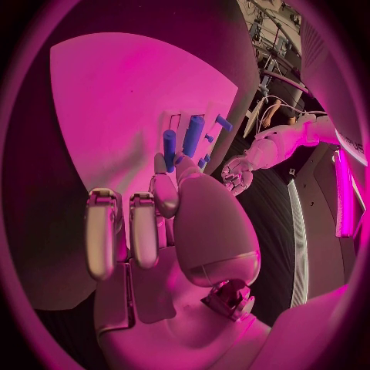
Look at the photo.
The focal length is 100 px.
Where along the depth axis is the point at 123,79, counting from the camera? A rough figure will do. Roughly 6 centimetres from the viewpoint.
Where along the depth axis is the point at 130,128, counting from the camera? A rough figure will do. Roughly 10 centimetres from the viewpoint.
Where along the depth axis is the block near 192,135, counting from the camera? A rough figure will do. Roughly 15 centimetres from the viewpoint.
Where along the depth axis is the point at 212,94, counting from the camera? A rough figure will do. Roughly 17 centimetres from the viewpoint.
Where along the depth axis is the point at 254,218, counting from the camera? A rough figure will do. Roughly 106 centimetres from the viewpoint.
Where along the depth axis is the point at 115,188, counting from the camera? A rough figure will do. Roughly 13 centimetres from the viewpoint.
